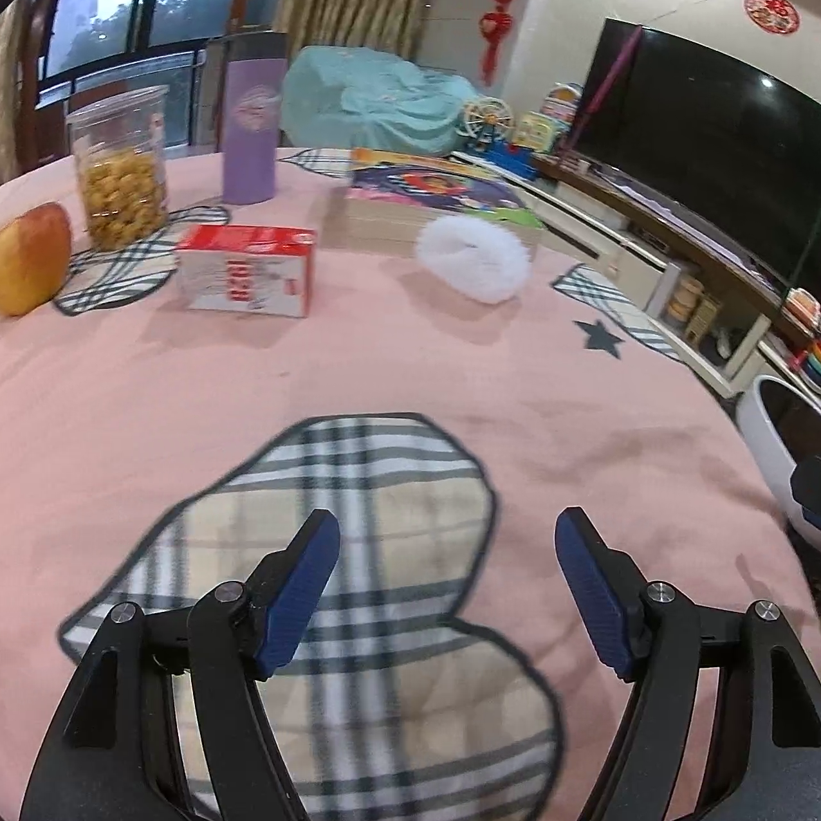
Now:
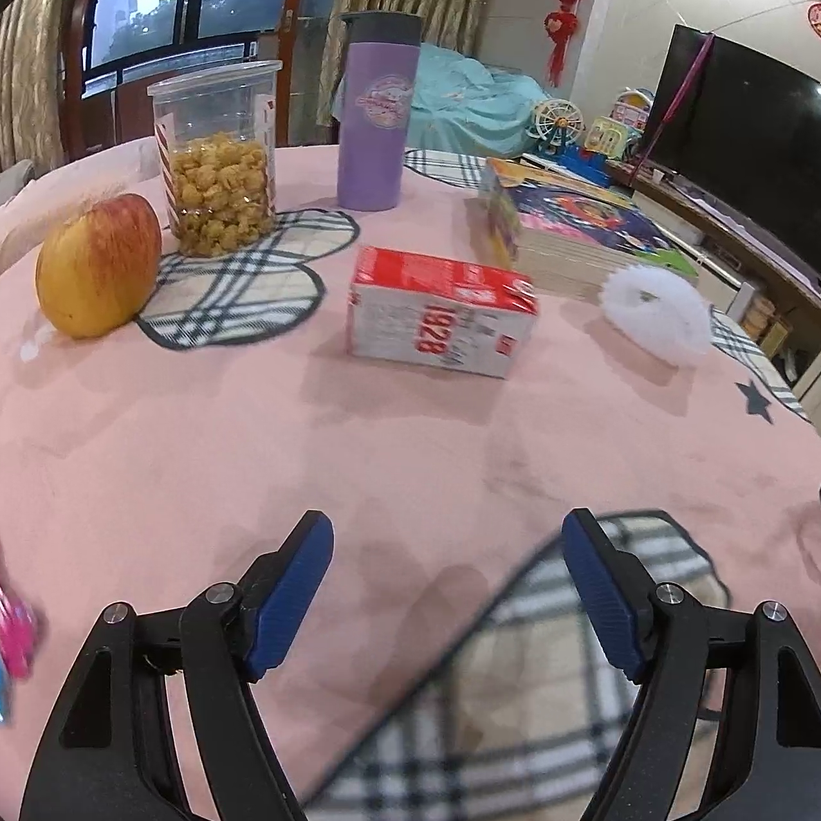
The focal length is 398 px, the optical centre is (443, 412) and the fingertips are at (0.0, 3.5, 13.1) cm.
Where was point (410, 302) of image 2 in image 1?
[214, 259]
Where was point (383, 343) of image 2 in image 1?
[206, 296]
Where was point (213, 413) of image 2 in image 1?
[82, 355]
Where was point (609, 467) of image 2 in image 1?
[376, 380]
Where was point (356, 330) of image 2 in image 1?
[185, 288]
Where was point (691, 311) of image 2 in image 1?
[504, 254]
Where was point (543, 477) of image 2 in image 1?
[305, 386]
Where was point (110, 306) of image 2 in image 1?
[33, 291]
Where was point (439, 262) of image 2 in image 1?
[243, 229]
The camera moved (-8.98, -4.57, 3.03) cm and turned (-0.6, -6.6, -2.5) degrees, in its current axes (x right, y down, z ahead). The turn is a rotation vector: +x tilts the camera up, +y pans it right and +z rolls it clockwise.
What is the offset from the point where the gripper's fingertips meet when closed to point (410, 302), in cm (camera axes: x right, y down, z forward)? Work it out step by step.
In image 1: (214, 259)
Lens distortion: too large to triangulate
Depth by eye ≈ 17.0 cm
Right of the camera = (x - centre x) · depth / focal length = (410 - 443) · 17.0 / 398 = -1.4 cm
Down from the camera = (y - centre y) · depth / focal length = (302 - 412) · 17.0 / 398 = -4.7 cm
From the fingertips = (right, down, depth) - fingertips = (-1.4, -4.7, 17.0) - (0.0, 3.5, 13.1) = (-1.4, -8.2, 3.9) cm
Between the fingers? no
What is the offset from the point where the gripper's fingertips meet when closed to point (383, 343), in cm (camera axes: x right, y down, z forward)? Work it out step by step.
In image 1: (206, 296)
Lens distortion: too large to triangulate
Depth by eye ≈ 18.8 cm
Right of the camera = (x - centre x) · depth / focal length = (383 - 443) · 18.8 / 398 = -2.8 cm
Down from the camera = (y - centre y) · depth / focal length = (343 - 412) · 18.8 / 398 = -3.3 cm
From the fingertips = (right, down, depth) - fingertips = (-2.8, -3.3, 18.8) - (0.0, 3.5, 13.1) = (-2.8, -6.8, 5.7) cm
Between the fingers? no
